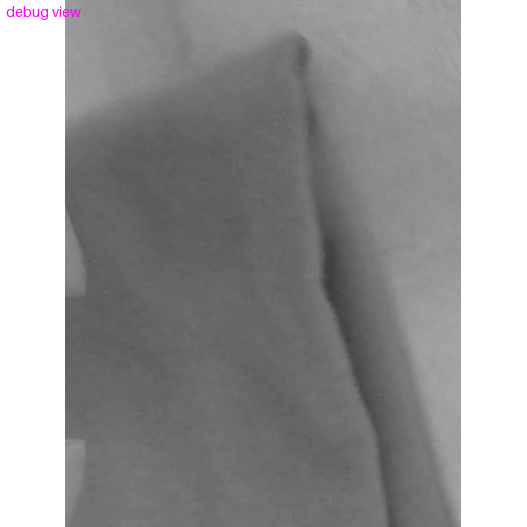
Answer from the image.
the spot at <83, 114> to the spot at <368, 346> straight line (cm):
6.8
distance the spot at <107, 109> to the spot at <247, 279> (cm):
4.0
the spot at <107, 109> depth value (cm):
13.2
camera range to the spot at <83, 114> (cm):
13.3
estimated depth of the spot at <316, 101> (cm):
12.0
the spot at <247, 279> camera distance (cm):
12.6
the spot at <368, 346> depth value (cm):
12.2
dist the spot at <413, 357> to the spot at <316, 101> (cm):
4.7
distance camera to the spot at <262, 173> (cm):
12.2
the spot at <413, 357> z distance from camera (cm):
12.0
